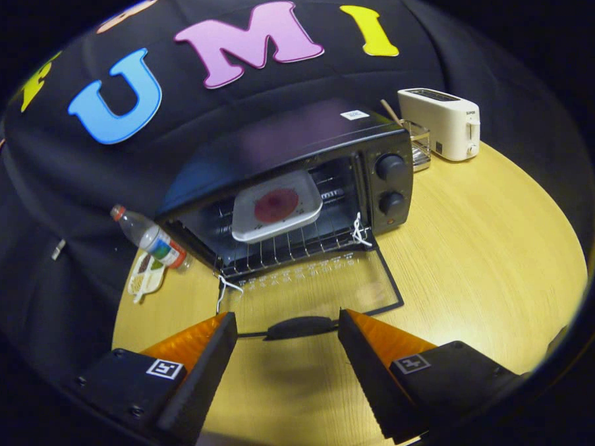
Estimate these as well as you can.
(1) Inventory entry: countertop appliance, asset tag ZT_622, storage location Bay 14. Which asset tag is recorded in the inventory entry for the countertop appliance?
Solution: The recorded asset tag is ZT_622.
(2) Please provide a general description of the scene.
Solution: A black toaster oven with its door open stands on a light wooden table, and a white dish with a dark red centre rests inside it. Other items are placed on the table to either side, and large colourful letters are displayed on a dark fabric backdrop. The two jaws of a gripper extend into view from the bottom of the picture.
(3) What's the z-distance of the black toaster oven seen at [288, 149] from the camera in centimeters? Roughly is fine.
Solution: 23 cm
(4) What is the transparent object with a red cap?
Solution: A plastic bottle.
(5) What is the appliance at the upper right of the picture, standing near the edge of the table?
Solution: A white toaster.
